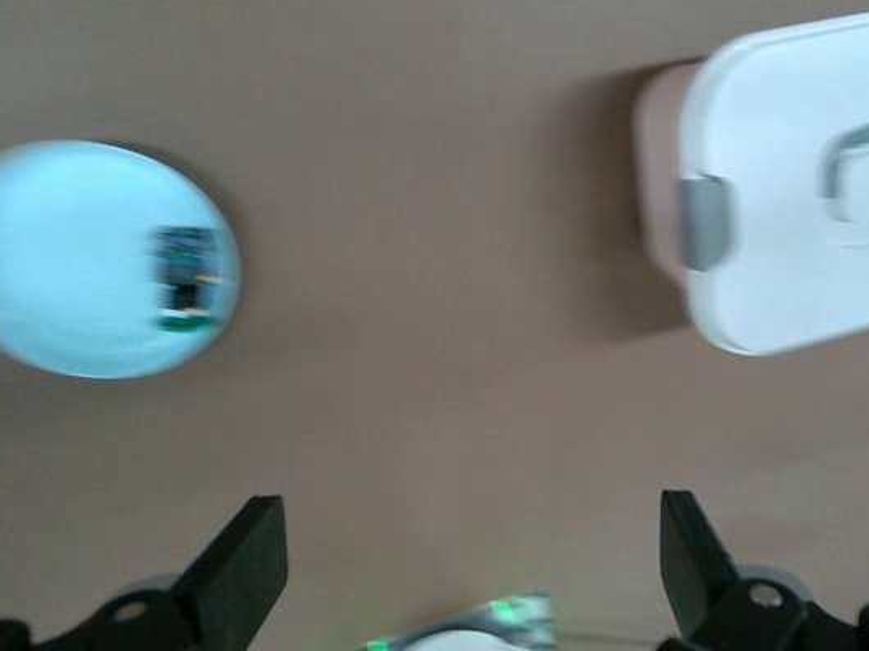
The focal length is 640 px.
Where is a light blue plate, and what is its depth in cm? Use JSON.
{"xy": [76, 209], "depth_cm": 47.4}
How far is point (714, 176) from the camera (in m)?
0.431
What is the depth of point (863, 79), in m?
0.435
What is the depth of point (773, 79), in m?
0.419
